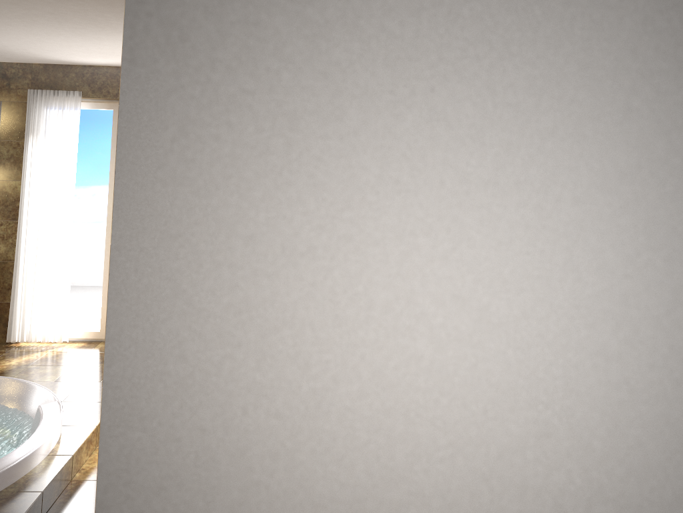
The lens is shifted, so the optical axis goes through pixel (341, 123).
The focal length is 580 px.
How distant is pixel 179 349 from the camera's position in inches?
57.9

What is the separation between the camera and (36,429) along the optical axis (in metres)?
3.06

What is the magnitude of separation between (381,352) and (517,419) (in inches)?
15.6

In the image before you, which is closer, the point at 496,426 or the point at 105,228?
the point at 496,426

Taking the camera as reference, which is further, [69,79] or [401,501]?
[69,79]

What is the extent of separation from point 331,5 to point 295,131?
353 millimetres

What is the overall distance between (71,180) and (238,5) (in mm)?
4296

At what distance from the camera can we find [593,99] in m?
1.57

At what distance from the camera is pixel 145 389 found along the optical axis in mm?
1459

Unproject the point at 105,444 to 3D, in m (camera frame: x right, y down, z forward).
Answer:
(-0.59, 0.80, 1.44)

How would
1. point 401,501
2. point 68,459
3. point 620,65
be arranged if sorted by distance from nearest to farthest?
point 401,501
point 620,65
point 68,459

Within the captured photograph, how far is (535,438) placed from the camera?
1500 mm

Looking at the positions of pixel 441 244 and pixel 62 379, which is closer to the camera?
pixel 441 244

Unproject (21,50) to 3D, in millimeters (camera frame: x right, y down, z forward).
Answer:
(-2588, -591, 4655)

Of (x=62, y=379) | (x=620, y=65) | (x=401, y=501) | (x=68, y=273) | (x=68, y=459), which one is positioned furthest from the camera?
(x=68, y=273)

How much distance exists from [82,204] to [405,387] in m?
19.3

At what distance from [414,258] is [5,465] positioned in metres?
2.45

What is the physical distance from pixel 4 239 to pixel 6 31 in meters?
2.15

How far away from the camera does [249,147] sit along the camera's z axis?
59.7 inches

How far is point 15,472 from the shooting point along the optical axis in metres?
2.70

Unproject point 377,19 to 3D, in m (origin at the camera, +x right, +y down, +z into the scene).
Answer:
(0.10, -0.28, 1.56)

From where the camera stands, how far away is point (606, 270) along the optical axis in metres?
1.54

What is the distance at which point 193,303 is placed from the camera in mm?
1481
